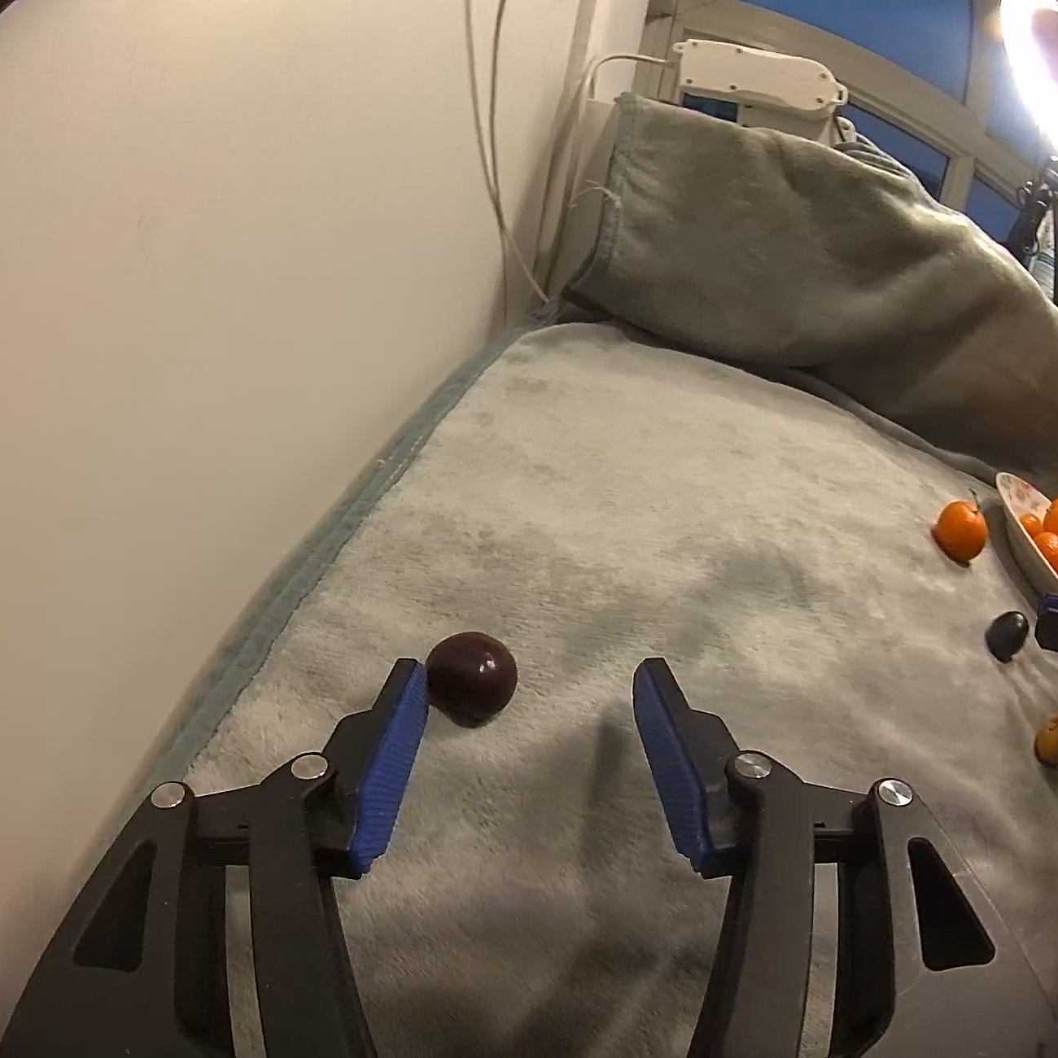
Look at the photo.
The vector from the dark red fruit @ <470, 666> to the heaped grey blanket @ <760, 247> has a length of 13.3 inches.
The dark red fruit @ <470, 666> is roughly 0.9 inches across.
